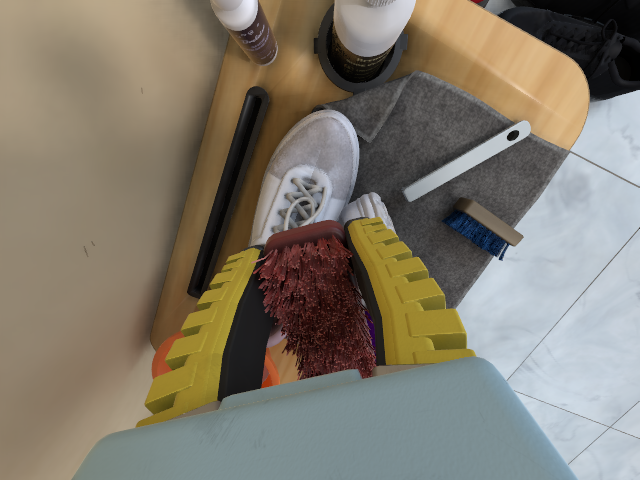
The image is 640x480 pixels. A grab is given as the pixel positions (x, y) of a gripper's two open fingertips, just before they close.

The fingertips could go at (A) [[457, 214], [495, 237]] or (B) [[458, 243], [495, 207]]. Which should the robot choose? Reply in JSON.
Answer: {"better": "B", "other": "too_narrow"}

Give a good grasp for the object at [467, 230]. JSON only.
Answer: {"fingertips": [[460, 244], [493, 206]]}

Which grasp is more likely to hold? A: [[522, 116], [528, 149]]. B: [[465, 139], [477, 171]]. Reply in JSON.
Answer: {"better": "B", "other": "off_balance"}

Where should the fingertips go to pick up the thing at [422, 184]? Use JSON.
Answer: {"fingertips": [[455, 144], [467, 177]]}

